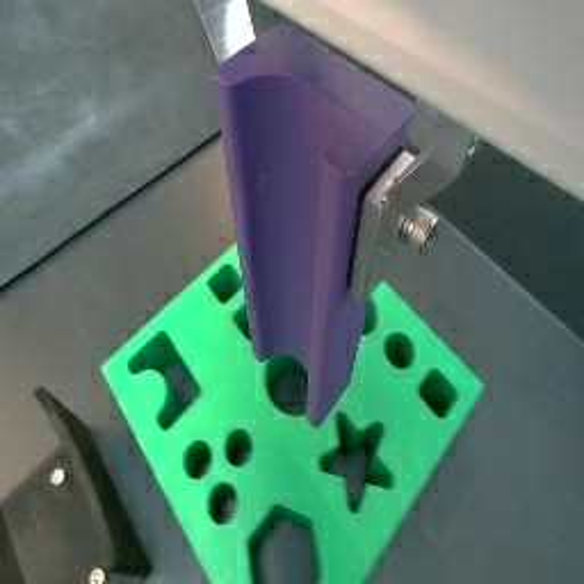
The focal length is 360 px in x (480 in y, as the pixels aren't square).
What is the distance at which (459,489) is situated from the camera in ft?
0.975

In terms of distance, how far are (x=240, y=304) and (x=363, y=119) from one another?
224 millimetres

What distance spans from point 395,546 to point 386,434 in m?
0.072

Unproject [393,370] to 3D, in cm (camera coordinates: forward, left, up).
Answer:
(29.0, -8.8, -4.8)

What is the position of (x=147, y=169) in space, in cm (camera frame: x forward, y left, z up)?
(44.8, 17.5, 11.6)

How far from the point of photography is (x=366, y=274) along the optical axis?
127 millimetres

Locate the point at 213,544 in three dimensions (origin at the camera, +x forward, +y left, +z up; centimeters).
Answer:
(24.0, 4.9, -12.9)

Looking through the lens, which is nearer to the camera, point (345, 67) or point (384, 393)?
point (345, 67)

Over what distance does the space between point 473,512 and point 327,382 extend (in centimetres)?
19.9

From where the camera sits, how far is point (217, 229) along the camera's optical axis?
1.379 ft

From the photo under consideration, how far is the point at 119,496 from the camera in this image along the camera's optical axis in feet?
0.988

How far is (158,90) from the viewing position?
44.9cm

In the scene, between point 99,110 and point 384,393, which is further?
point 99,110

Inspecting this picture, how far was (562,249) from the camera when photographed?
1.103 ft

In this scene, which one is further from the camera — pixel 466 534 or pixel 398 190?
pixel 466 534

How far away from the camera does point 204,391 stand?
0.936ft

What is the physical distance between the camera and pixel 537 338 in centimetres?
35.3

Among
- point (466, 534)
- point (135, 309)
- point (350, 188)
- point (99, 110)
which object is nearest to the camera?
point (350, 188)

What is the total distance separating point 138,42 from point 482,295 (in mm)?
460

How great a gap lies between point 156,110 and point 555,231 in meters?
0.455

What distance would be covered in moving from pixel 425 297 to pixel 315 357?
249 mm

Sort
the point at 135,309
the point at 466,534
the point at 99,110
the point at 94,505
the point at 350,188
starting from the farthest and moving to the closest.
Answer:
the point at 99,110
the point at 135,309
the point at 466,534
the point at 94,505
the point at 350,188

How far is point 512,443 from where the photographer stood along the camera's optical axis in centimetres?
31.2
